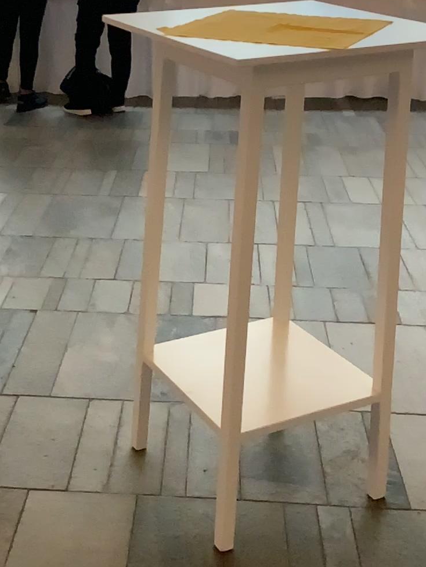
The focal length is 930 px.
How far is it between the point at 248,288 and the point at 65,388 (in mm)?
933

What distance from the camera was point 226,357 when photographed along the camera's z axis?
205 centimetres

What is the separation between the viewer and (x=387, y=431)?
8.72 feet

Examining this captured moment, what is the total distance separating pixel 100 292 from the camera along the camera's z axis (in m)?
3.54

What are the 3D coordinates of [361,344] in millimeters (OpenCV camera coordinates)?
(531, 220, 3379)

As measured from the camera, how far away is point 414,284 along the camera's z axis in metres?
3.67

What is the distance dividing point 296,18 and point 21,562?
1.40 meters

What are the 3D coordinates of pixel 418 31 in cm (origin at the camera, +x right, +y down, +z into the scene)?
(45, -55, 205)

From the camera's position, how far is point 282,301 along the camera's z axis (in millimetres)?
2471

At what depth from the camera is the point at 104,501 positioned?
239 cm

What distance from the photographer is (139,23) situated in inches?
82.3

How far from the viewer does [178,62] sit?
1949 millimetres

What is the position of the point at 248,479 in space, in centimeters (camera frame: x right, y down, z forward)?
(9, 52, 249)

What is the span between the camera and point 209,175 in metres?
4.77
